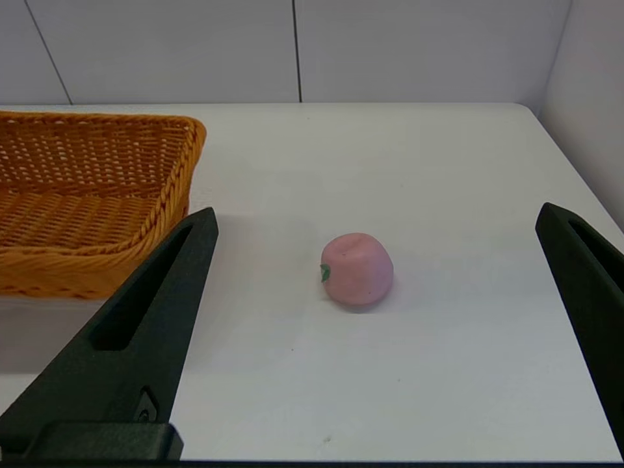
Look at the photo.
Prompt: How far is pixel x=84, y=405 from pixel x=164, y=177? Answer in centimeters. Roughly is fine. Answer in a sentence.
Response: The distance of pixel x=84, y=405 from pixel x=164, y=177 is about 41 centimeters.

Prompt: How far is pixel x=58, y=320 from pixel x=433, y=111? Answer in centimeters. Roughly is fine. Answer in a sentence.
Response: The distance of pixel x=58, y=320 from pixel x=433, y=111 is about 56 centimeters.

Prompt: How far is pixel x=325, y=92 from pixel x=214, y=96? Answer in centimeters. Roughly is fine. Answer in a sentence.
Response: The distance of pixel x=325, y=92 from pixel x=214, y=96 is about 18 centimeters.

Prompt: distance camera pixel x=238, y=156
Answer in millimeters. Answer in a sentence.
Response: From the lens, pixel x=238, y=156 is about 565 millimeters away.

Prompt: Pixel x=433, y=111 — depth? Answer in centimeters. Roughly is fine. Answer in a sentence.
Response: The camera sees pixel x=433, y=111 at a depth of 64 centimeters.

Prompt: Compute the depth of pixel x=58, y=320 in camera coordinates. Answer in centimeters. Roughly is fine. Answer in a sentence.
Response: The distance between the lens and pixel x=58, y=320 is 36 centimeters.

